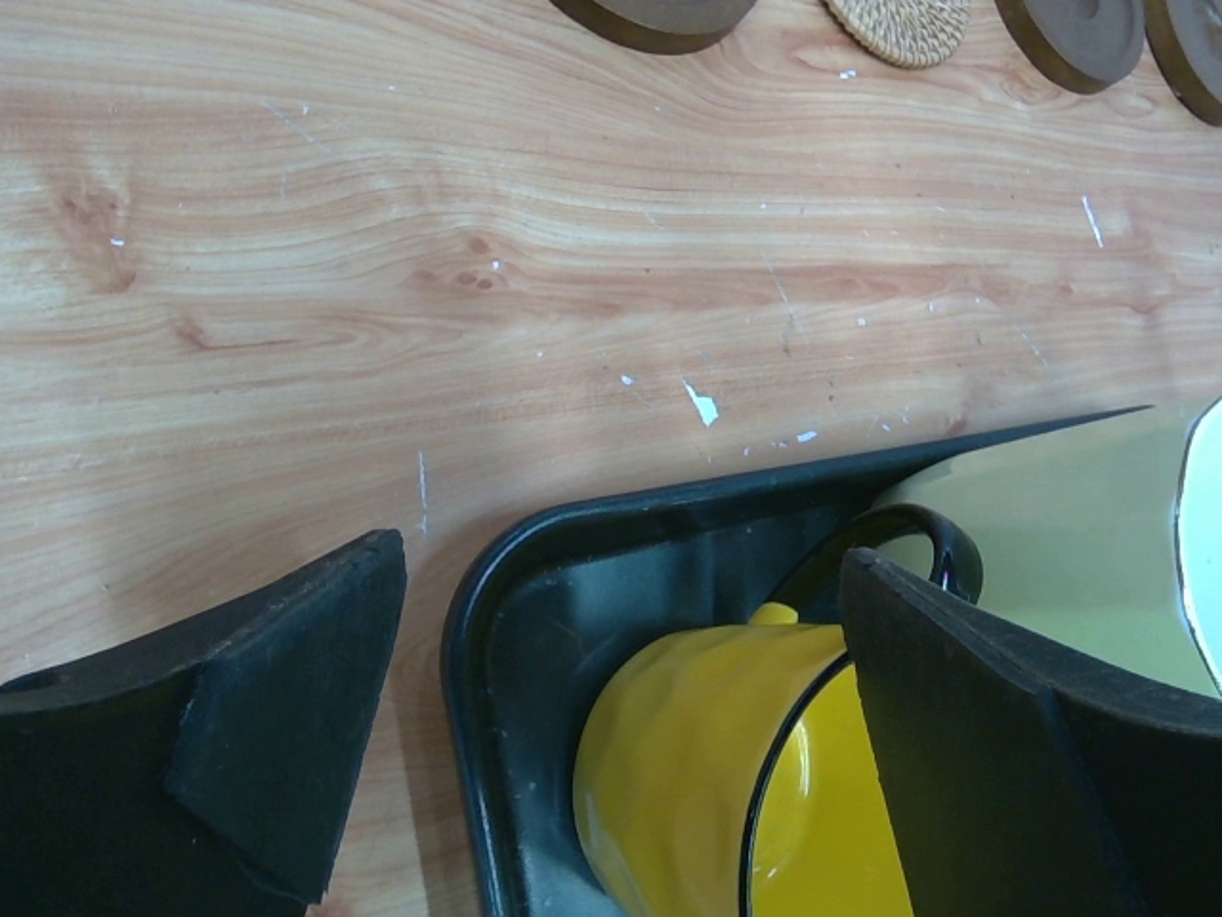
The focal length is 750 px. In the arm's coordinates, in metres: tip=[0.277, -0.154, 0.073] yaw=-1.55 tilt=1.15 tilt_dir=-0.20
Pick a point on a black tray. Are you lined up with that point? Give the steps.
Black tray: at (484, 629)
Where the gripper would land if lowered straight down: (525, 577)
Error right in the image ≈ -0.010 m
Error up in the image ≈ -0.014 m
Image right, in the arm's axes = (cos(yaw), sin(yaw)) = (cos(-1.55), sin(-1.55)) = (0.021, -1.000)
Image up, in the arm's axes = (-sin(yaw), cos(yaw)) = (1.000, 0.021)
Move = error right × image right + error up × image up = -0.010 × (0.021, -1.000) + (-0.014) × (1.000, 0.021) = (-0.014, 0.010) m
Target = tip + move = (0.277, -0.154) + (-0.014, 0.010) = (0.263, -0.144) m
Length of the move = √((-0.014)² + 0.010²) = 0.017 m
Lined up (within 0.02 m)? 0.017 < 0.02, so yes
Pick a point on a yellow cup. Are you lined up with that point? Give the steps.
Yellow cup: at (688, 765)
Where the gripper would land if lowered straight down: (525, 577)
Error right in the image ≈ 0.018 m
Error up in the image ≈ -0.040 m
Image right, in the arm's axes = (cos(yaw), sin(yaw)) = (cos(-1.55), sin(-1.55)) = (0.021, -1.000)
Image up, in the arm's axes = (-sin(yaw), cos(yaw)) = (1.000, 0.021)
Move = error right × image right + error up × image up = 0.018 × (0.021, -1.000) + (-0.040) × (1.000, 0.021) = (-0.040, -0.019) m
Target = tip + move = (0.277, -0.154) + (-0.040, -0.019) = (0.237, -0.173) m
Length of the move = √((-0.040)² + (-0.019)²) = 0.044 m
Lined up (within 0.02 m)? 0.044 ≥ 0.02, so no
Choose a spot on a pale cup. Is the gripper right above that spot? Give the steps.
Pale cup: at (1081, 556)
Where the gripper would land if lowered straight down: (525, 577)
Error right in the image ≈ 0.105 m
Error up in the image ≈ 0.005 m
Image right, in the arm's axes = (cos(yaw), sin(yaw)) = (cos(-1.55), sin(-1.55)) = (0.021, -1.000)
Image up, in the arm's axes = (-sin(yaw), cos(yaw)) = (1.000, 0.021)
Move = error right × image right + error up × image up = 0.105 × (0.021, -1.000) + 0.005 × (1.000, 0.021) = (0.007, -0.105) m
Target = tip + move = (0.277, -0.154) + (0.007, -0.105) = (0.284, -0.259) m
Length of the move = √(0.007² + (-0.105)²) = 0.105 m
Lined up (within 0.02 m)? 0.105 ≥ 0.02, so no
